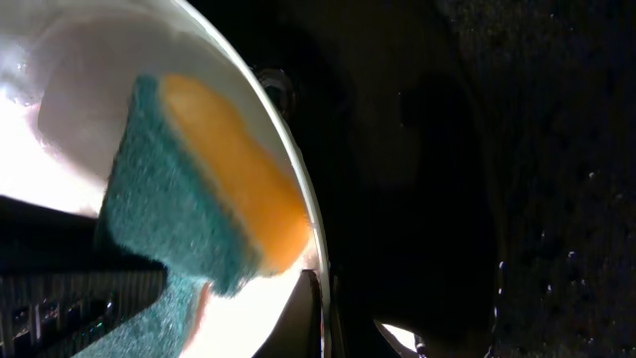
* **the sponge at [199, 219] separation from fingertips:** 4.1 centimeters
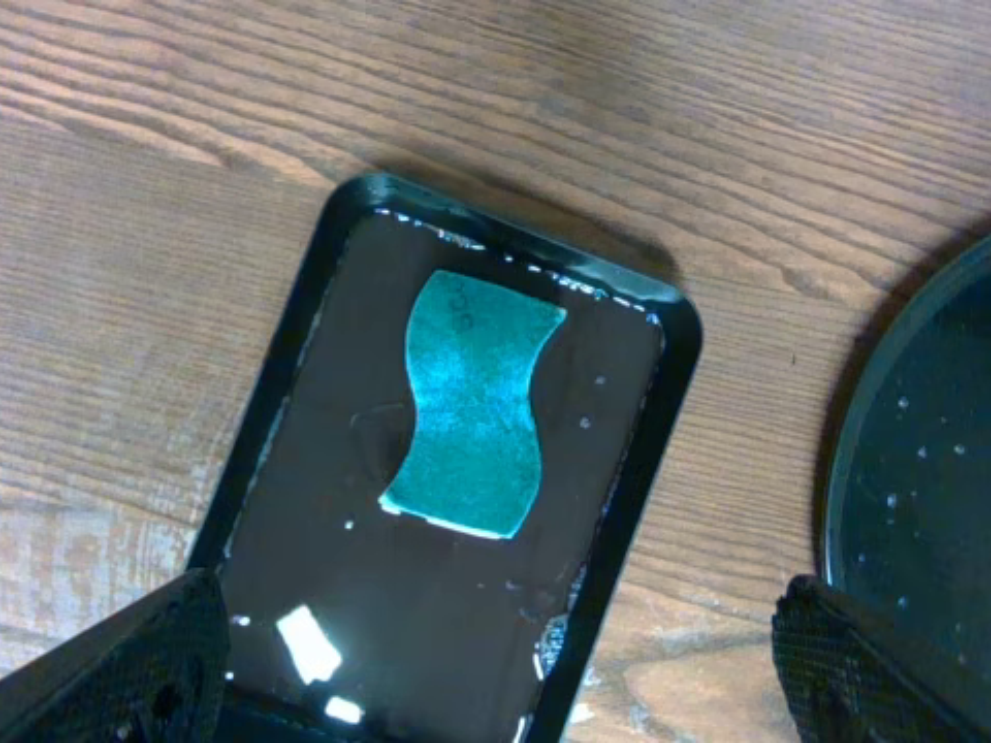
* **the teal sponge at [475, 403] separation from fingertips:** 22.0 centimeters
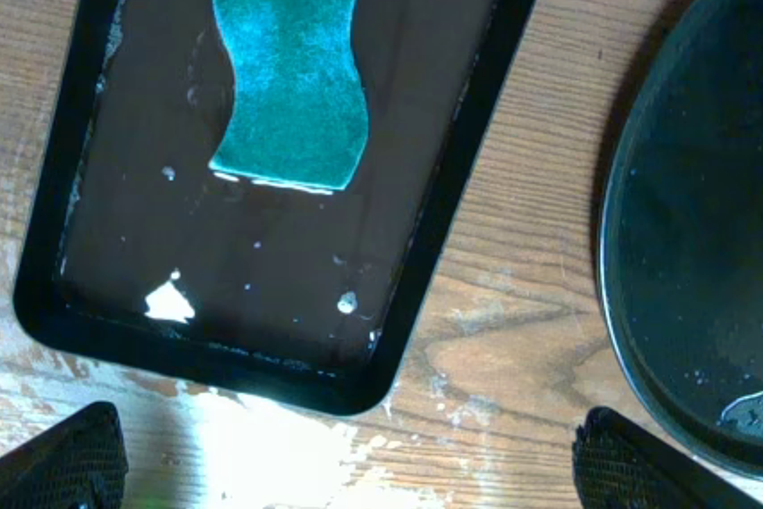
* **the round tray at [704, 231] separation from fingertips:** 31.6 centimeters
